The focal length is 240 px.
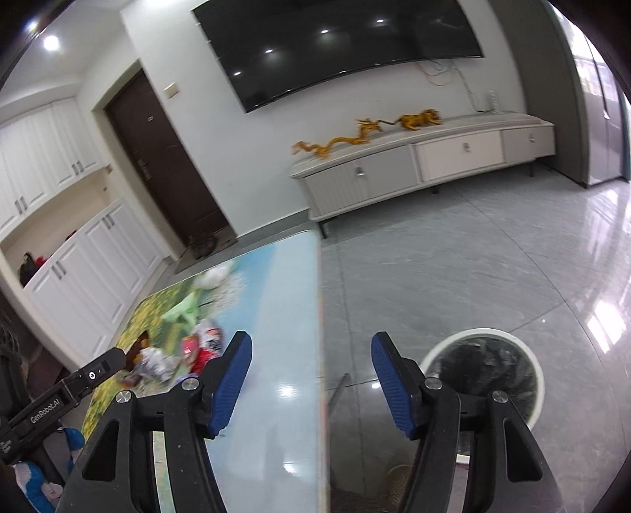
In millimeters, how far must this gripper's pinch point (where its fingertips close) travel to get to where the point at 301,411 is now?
122

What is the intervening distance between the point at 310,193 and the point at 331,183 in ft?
0.37

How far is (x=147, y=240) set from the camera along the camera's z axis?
2082 millimetres

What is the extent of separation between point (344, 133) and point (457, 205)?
758 mm

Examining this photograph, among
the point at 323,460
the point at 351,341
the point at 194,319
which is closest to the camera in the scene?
the point at 323,460

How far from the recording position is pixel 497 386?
319 millimetres

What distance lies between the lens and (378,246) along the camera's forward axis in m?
1.10

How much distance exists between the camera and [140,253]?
1.95 m

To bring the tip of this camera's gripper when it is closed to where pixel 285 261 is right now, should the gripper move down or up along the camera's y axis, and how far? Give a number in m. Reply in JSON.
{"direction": "up", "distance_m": 0.060}

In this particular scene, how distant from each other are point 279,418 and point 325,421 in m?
0.05

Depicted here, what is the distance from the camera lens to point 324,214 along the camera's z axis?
126.1 cm

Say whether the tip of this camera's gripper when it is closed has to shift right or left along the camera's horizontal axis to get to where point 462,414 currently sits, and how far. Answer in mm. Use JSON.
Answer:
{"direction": "right", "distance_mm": 52}

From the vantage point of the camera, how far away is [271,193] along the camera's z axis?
58.82 inches

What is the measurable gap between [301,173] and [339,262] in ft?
1.55

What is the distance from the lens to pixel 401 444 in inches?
18.53

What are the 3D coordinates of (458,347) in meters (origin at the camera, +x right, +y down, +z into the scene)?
(0.268, 0.131, 0.370)

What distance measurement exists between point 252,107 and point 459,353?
1406 mm

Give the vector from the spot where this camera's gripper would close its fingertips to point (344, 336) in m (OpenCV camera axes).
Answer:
(0.111, 0.175, 0.684)

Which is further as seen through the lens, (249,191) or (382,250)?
(249,191)

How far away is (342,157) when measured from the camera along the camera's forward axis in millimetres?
1059

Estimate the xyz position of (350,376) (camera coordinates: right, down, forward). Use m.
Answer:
(0.118, 0.307, 0.690)

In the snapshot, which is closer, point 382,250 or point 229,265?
point 229,265

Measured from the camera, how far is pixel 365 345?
2.470ft

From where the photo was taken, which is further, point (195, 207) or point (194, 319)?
point (195, 207)

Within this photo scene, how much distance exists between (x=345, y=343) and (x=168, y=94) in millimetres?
1729

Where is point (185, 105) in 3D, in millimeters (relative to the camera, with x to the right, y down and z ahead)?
(-785, -1053, 1084)

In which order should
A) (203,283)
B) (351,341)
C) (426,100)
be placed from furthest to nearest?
(426,100) → (351,341) → (203,283)
